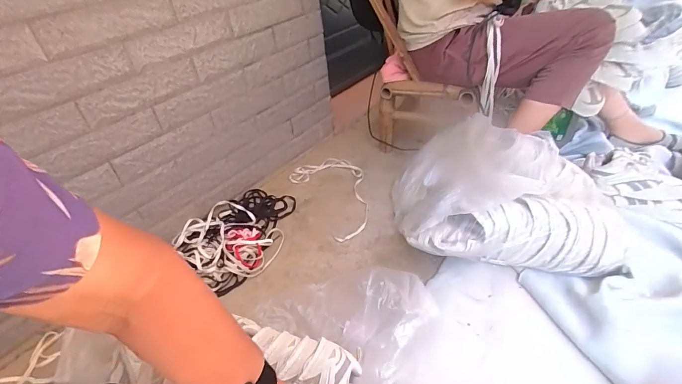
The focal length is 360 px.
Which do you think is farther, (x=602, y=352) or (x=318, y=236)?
(x=318, y=236)

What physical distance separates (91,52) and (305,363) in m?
0.640

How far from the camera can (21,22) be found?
56.2 cm

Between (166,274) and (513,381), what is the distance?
23.09 inches

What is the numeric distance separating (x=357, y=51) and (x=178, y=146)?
86.0cm

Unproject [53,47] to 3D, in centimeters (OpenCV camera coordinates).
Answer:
(-47.7, -24.1, 60.0)

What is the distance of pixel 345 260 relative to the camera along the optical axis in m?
0.845

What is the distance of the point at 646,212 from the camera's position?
2.958 ft

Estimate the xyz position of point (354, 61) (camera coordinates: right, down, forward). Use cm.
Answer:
(5.3, -52.3, 145.2)

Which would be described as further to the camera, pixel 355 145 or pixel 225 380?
pixel 355 145

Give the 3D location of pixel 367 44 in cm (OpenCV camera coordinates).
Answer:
(10.0, -56.4, 137.6)

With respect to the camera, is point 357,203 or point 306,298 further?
point 357,203

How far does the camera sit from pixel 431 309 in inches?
24.61

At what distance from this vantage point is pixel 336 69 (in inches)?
58.35

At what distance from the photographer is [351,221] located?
931 mm

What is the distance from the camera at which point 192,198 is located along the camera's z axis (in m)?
0.882

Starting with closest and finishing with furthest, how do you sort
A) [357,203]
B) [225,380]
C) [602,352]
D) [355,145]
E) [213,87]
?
1. [225,380]
2. [602,352]
3. [213,87]
4. [357,203]
5. [355,145]

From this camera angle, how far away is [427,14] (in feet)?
2.935

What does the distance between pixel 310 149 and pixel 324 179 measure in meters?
0.179

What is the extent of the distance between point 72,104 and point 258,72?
41.8 centimetres

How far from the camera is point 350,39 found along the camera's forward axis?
1.377 m

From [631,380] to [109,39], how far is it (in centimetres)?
106.7

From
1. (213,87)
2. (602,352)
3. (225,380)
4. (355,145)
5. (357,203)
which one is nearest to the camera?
(225,380)
